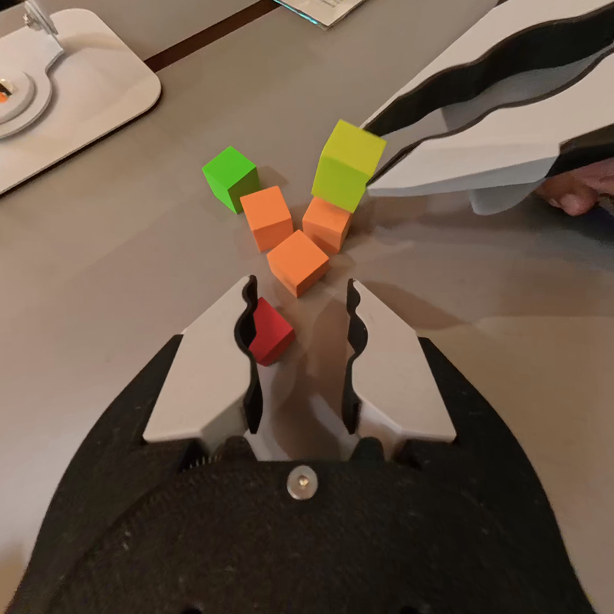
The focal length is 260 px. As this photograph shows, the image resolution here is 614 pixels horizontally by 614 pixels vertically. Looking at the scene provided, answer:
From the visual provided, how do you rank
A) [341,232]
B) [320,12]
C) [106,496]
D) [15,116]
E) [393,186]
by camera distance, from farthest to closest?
[320,12]
[15,116]
[341,232]
[393,186]
[106,496]

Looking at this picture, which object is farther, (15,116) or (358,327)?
(15,116)

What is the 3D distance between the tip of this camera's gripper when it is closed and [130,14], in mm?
333

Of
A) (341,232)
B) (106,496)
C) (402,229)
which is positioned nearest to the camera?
(106,496)

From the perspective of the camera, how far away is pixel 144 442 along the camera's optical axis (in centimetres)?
6.1

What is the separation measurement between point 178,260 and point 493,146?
0.574 ft

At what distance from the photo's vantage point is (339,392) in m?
0.15

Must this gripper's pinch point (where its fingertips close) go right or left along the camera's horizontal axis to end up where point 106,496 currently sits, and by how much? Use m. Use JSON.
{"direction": "left", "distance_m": 0.040}

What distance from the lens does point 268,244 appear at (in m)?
0.17

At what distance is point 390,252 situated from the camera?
0.564 ft

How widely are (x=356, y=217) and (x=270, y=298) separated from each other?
3.25 inches

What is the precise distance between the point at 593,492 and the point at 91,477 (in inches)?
8.37

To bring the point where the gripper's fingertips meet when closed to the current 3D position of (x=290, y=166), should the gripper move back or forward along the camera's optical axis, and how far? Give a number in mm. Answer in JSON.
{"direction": "forward", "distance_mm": 41}

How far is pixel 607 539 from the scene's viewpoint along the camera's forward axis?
4.89 inches

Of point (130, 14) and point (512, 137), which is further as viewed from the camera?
point (130, 14)

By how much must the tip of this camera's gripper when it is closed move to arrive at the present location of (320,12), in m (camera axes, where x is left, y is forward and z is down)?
(-0.013, 0.086, -0.258)

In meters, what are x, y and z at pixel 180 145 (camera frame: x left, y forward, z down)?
(0.099, 0.202, -0.127)

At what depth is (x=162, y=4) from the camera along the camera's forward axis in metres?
0.25

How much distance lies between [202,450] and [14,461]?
16.2 cm

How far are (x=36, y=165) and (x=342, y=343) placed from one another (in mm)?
261

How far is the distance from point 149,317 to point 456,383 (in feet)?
0.55

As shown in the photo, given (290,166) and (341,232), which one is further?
(290,166)

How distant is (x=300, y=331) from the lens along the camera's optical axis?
0.518 feet

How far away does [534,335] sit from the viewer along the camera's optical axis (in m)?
0.15

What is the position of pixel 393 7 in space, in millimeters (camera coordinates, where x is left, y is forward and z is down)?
(-82, 244, -283)

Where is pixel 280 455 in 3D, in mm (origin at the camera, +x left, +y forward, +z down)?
(14, 138, 80)

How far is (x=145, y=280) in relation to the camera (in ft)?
0.56
